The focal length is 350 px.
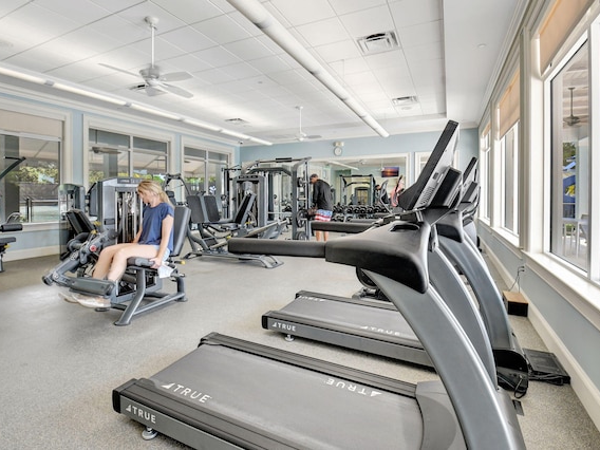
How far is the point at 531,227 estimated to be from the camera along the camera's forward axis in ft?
10.3

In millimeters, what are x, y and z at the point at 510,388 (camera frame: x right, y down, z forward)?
(1191, 921, 1924)

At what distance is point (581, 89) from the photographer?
282 centimetres

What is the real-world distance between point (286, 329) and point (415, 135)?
8519 mm

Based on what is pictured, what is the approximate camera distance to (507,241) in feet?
13.5

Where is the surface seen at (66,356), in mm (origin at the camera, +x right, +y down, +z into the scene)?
(-1626, 916, 2479)

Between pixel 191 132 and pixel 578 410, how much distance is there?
32.4ft

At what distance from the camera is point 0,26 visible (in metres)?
4.19

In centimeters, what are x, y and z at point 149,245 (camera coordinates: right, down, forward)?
(-140, 19, 329)

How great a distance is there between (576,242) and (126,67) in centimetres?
613

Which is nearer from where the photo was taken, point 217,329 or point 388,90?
point 217,329

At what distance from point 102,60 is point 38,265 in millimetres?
3404

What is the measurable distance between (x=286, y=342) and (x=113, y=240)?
2.13m

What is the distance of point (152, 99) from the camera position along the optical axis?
7181 mm

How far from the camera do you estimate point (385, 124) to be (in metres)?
9.05

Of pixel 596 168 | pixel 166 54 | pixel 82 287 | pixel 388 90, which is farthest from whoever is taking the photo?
pixel 388 90

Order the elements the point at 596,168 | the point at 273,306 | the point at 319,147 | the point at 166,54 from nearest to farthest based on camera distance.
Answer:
1. the point at 596,168
2. the point at 273,306
3. the point at 166,54
4. the point at 319,147

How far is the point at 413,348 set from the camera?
7.31 feet

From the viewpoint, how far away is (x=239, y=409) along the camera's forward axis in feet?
5.21

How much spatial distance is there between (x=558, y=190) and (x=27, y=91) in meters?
8.02

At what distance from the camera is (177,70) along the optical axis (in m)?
5.51

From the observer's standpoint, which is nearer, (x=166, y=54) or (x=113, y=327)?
(x=113, y=327)
